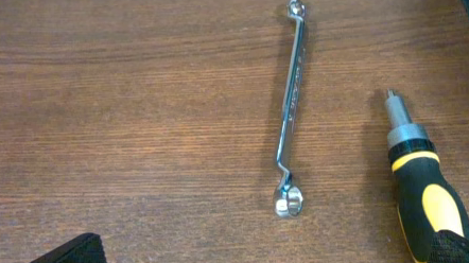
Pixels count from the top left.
Question: Approaching the yellow-and-black screwdriver seen at (432, 212) to sweep it apart from the silver wrench seen at (288, 198): come at it from the right or left, in camera terms?
Answer: left

Question: If this image were projected onto a thin translucent screen, which side of the yellow-and-black screwdriver seen at (432, 212) would the silver wrench seen at (288, 198) seem to be on, left or right, to someone standing beside the projector?
Answer: left

